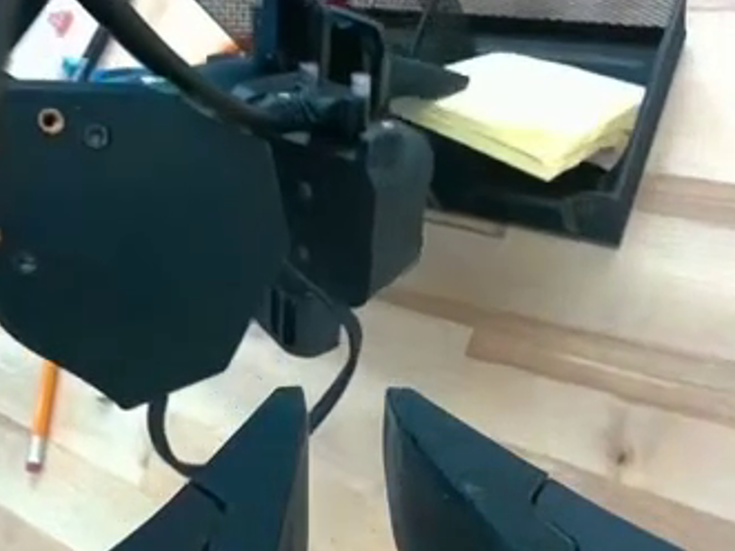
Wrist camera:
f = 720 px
1. Guess how far pixel (343, 181) is from the lens. Tell me briefly.
Around 200 mm.
2. What is the direct line distance between pixel (343, 181) and pixel (220, 521)? Tell me briefly.
Just about 144 mm.
3. Pixel (600, 134) — depth? Tell me briefly.
Roughly 287 mm.
4. distance from camera to pixel (367, 321)? Tell me briefly.
357 mm from the camera.
